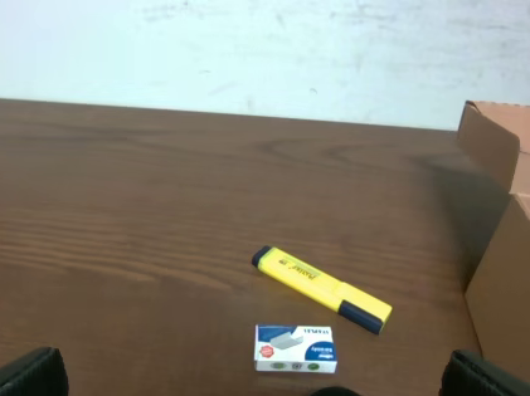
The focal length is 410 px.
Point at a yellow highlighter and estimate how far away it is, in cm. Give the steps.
Pixel: (336, 294)
Edges: (256, 253), (386, 321)
Apparent size = sqrt((386 - 256)^2 + (321 - 253)^2) = 147 px
Actual size: about 11.5 cm
Depth = focal length * actual size / apparent size = 410 * 11.5 / 147 = 32.1 cm
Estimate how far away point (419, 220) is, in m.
0.413
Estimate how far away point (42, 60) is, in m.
0.594
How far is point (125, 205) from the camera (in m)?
0.417
